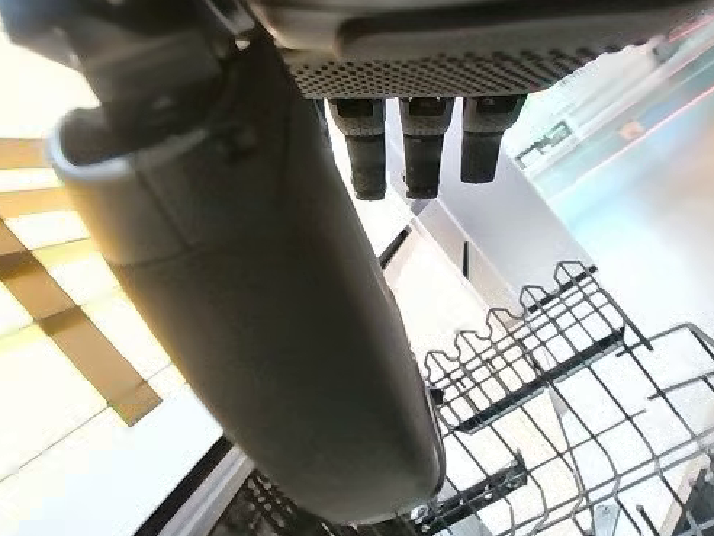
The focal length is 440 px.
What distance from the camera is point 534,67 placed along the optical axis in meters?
0.067

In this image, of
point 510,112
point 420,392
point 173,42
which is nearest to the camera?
point 173,42

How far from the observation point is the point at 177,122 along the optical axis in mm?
49

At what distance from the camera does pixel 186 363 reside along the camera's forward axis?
6.4 centimetres

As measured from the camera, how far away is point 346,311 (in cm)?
6.2

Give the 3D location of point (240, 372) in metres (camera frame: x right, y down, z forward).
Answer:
(-0.016, 0.015, 0.063)

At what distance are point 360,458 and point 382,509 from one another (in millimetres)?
18

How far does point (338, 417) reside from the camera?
68mm

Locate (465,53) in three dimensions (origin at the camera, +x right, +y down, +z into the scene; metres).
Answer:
(0.015, -0.030, 0.060)

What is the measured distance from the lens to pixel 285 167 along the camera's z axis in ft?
0.174

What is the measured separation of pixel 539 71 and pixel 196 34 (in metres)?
0.051

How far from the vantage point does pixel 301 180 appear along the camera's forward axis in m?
0.055

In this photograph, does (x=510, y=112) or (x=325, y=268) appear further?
(x=510, y=112)

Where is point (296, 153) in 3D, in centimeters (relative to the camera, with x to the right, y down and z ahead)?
(-0.7, -1.4, 5.4)

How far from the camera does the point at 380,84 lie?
0.080 meters

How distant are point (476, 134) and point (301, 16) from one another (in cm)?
10.8

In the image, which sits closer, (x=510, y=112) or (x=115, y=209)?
(x=115, y=209)

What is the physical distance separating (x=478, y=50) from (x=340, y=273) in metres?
0.036

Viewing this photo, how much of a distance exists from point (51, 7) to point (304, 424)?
59 millimetres

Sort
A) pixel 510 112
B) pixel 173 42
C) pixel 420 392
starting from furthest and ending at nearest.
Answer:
pixel 510 112 > pixel 420 392 > pixel 173 42

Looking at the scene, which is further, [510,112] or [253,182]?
[510,112]

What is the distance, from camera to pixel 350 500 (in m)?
0.080

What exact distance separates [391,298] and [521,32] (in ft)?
0.140
